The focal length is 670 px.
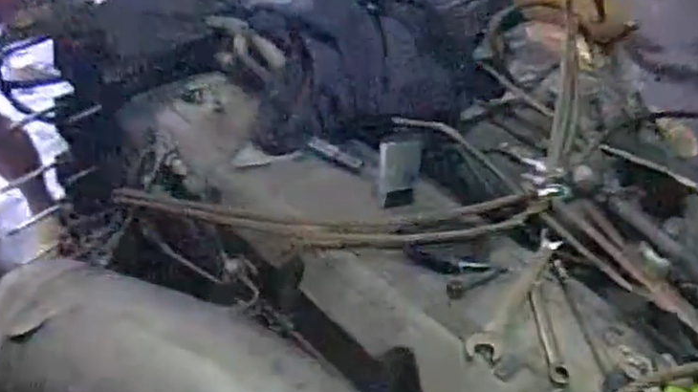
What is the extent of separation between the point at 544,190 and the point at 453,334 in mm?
209

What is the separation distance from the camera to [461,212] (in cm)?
74.1

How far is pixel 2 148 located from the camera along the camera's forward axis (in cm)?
184.7

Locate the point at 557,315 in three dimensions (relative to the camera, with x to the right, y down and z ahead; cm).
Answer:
(19.8, 11.3, 62.1)

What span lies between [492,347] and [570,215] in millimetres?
185

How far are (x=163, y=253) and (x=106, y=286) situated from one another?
255 mm

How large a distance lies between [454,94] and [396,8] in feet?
0.445

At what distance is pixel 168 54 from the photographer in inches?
37.88

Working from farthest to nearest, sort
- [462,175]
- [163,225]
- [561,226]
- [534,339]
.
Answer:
[462,175]
[163,225]
[561,226]
[534,339]

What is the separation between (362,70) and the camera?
0.861 metres

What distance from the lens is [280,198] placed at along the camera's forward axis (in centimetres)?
78.1

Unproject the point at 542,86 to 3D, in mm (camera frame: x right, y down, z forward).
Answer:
(252, -143, 866)

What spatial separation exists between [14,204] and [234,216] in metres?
1.558

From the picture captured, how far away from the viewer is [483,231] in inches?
28.29

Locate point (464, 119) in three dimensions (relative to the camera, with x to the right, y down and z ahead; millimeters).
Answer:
(153, -102, 885)

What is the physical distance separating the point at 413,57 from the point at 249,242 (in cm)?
32.5

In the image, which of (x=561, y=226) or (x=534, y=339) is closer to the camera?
(x=534, y=339)

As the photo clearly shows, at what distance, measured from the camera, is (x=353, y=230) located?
0.733 m

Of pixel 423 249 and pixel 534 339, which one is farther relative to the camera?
pixel 423 249

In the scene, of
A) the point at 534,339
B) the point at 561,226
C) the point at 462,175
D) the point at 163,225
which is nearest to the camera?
the point at 534,339

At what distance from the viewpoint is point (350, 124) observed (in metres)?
0.847

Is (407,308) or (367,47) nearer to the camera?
(407,308)

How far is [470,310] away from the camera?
622 mm
